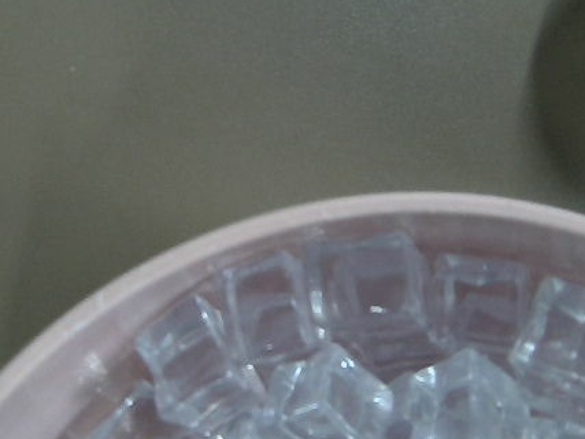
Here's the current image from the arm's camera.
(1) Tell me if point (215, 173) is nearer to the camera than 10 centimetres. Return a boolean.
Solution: false
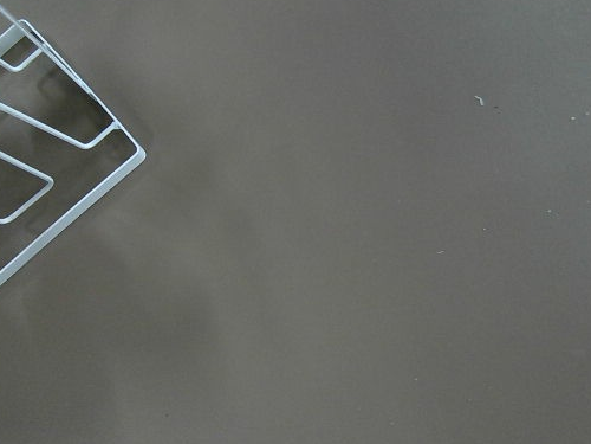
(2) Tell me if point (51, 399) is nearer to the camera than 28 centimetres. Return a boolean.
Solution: false
